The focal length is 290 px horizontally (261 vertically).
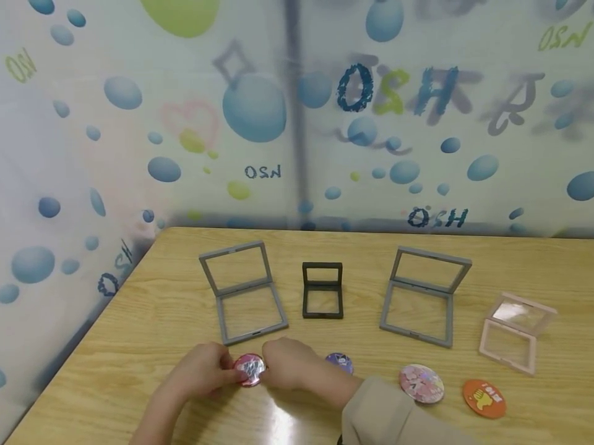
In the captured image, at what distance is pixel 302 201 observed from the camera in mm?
677

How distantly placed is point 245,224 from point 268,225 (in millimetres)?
60

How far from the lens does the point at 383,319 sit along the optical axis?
0.490 m

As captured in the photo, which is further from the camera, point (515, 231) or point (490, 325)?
point (515, 231)

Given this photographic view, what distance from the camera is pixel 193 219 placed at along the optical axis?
738 mm

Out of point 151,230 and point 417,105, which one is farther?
point 151,230

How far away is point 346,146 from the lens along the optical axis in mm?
592

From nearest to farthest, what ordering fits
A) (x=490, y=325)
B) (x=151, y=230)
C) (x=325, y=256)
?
(x=490, y=325), (x=325, y=256), (x=151, y=230)

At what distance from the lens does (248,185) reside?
0.654m

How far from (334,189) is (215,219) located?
309 mm

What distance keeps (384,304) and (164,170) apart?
0.542m

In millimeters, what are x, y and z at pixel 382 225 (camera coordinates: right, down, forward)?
(205, 8, 706)

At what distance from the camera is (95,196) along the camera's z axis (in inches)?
21.05

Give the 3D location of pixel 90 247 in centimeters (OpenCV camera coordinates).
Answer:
(-35.8, 4.7, 51.1)

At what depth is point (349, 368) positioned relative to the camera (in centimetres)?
43.0

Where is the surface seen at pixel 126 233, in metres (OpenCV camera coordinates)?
(-0.357, 0.024, 0.616)

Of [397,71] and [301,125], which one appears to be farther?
[301,125]

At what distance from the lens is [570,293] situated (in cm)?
51.5

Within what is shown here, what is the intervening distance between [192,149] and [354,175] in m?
0.343

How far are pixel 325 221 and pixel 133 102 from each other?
0.473 metres

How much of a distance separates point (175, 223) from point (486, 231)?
2.421ft

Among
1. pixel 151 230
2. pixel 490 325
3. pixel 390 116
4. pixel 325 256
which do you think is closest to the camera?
pixel 490 325

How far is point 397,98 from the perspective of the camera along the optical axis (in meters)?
0.506
